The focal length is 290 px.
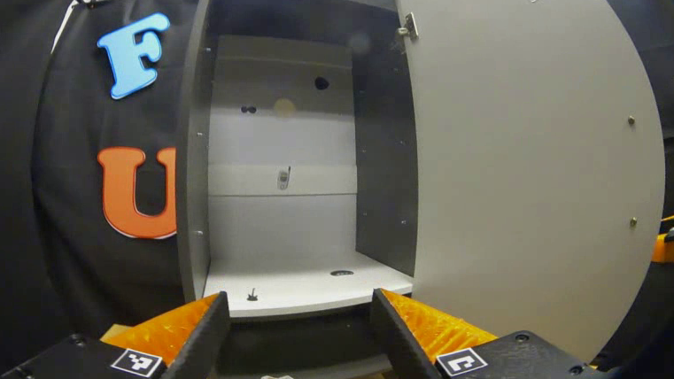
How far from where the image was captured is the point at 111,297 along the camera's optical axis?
595 millimetres

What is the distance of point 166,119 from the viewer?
68.9 centimetres

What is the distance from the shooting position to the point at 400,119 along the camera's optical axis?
49.3 centimetres

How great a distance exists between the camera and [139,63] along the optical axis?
64.7 cm

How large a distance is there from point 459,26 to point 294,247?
58.4cm

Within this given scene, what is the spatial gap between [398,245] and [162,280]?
646 mm

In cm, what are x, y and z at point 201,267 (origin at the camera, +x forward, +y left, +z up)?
(38.1, 20.1, -13.9)

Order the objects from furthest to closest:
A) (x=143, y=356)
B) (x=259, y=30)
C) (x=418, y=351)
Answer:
(x=259, y=30), (x=418, y=351), (x=143, y=356)

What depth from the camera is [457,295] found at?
356 mm

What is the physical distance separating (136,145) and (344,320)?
0.773 meters

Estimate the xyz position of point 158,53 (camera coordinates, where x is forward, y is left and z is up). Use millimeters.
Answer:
(672, 561, 488)

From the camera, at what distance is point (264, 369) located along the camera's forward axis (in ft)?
1.332

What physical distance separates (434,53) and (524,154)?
9.27 inches

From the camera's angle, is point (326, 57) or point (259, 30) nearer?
point (259, 30)

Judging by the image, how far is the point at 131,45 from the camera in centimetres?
63.0

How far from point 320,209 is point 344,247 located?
0.125 m

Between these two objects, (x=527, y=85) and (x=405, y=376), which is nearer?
(x=405, y=376)

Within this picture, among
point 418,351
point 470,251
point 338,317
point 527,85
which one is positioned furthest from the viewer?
point 338,317

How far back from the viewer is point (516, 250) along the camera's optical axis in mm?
276

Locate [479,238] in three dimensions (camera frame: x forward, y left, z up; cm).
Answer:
(33.0, -18.5, -7.4)

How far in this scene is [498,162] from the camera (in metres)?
0.305

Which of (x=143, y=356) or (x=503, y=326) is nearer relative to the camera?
(x=143, y=356)

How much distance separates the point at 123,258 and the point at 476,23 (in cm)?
98.9
